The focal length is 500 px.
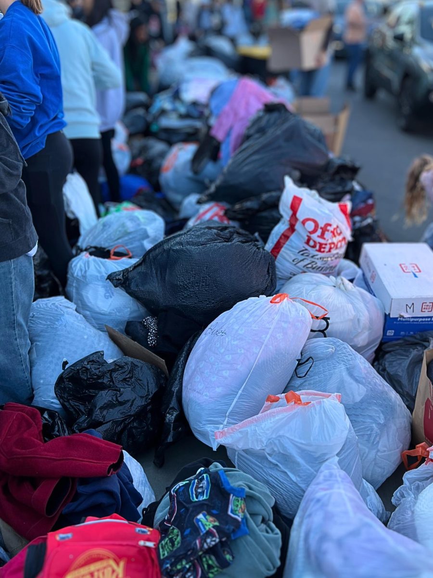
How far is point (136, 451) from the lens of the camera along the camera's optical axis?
209 cm

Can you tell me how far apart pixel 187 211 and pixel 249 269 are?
4.66ft

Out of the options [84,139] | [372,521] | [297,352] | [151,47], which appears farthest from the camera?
[151,47]

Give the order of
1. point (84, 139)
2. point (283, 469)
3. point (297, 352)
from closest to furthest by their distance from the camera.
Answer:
point (283, 469)
point (297, 352)
point (84, 139)

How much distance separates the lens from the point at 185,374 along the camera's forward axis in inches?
82.4

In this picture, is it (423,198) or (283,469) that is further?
(423,198)

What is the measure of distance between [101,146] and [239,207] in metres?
1.09

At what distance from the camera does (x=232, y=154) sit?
3893 mm

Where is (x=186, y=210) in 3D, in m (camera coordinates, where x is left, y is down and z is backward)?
(0.22, -0.56, -3.62)

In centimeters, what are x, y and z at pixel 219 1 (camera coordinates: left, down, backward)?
(-8, -705, -1238)

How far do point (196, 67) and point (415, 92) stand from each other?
3114mm

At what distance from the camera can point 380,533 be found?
121 centimetres

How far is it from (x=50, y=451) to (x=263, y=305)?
3.16 feet

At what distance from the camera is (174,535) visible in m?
1.33

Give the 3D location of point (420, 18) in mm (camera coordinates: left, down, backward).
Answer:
(-2675, -3545, -6605)

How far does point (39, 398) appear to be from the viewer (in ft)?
6.84

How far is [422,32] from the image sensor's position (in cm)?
649

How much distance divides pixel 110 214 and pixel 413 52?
5282 millimetres

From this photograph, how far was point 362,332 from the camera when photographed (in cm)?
231

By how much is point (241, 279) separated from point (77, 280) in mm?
853

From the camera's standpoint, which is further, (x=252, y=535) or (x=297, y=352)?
(x=297, y=352)

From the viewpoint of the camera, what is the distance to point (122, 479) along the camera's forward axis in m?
1.69

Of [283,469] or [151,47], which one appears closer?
[283,469]
